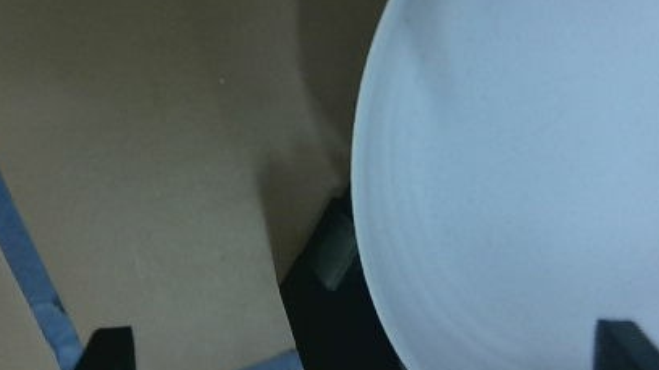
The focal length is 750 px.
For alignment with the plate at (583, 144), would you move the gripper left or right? Right, no doubt.
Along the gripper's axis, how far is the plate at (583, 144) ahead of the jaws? About 93 mm.
